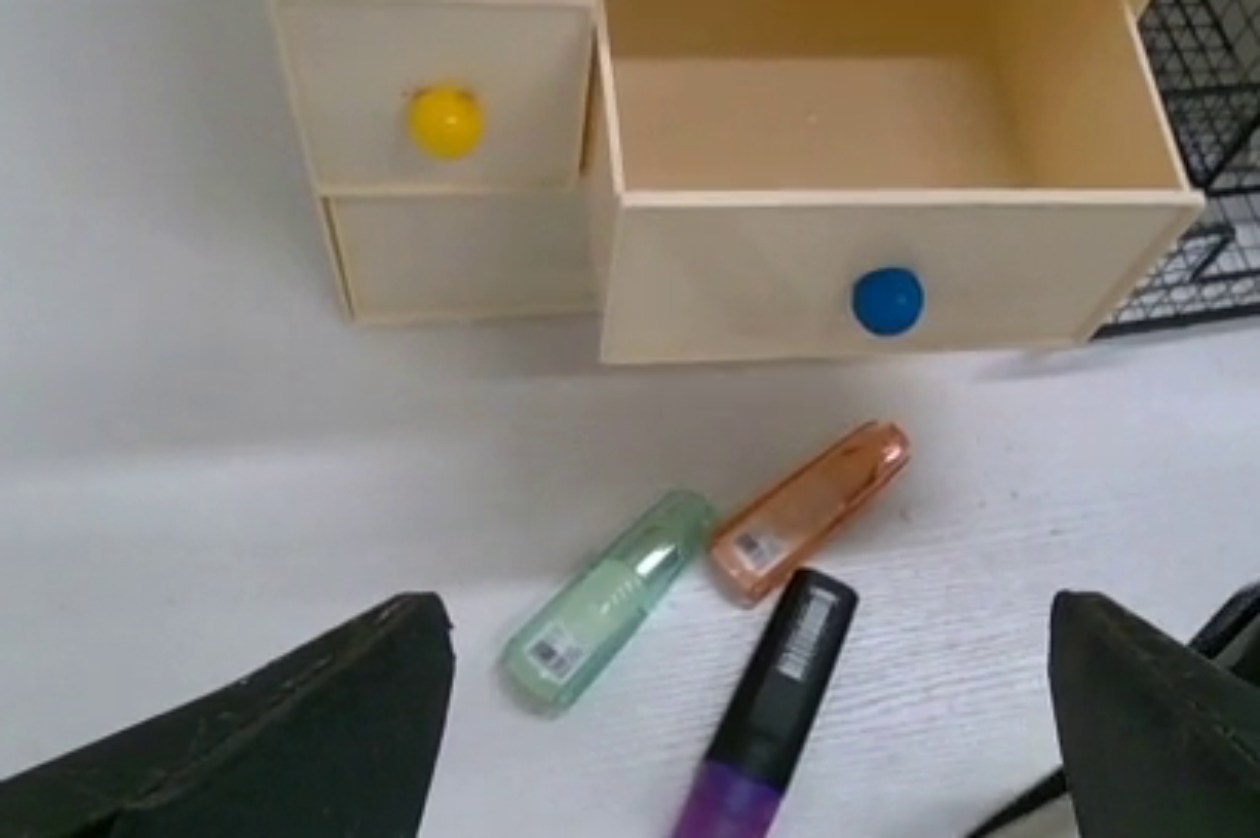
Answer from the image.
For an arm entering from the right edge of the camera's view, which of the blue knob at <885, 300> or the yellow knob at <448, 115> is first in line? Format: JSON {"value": "the blue knob"}
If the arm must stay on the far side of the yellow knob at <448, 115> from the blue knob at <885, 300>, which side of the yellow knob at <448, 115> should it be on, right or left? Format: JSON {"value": "left"}
